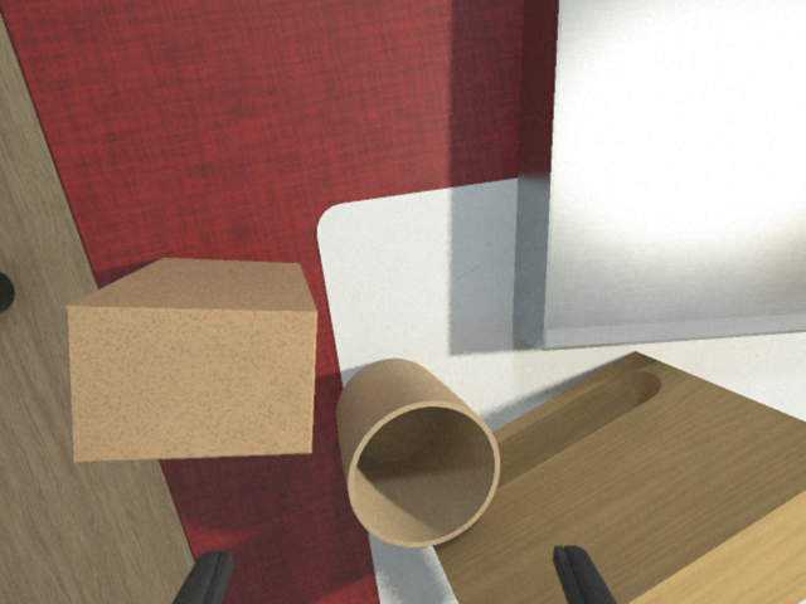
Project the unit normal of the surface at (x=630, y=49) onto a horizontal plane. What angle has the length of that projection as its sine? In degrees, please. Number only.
0

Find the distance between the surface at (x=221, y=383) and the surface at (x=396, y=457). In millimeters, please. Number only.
192

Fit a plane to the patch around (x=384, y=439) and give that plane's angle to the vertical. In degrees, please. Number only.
90

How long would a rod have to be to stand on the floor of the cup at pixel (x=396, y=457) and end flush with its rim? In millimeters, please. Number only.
78

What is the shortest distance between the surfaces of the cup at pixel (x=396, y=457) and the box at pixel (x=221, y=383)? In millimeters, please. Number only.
35

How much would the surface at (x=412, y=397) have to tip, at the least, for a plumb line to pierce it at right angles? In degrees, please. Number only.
90

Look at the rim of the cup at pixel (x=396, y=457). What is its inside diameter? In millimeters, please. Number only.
71

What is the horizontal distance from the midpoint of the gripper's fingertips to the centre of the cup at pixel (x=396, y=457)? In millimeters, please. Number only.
61

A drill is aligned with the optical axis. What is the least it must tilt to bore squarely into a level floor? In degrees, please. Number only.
17

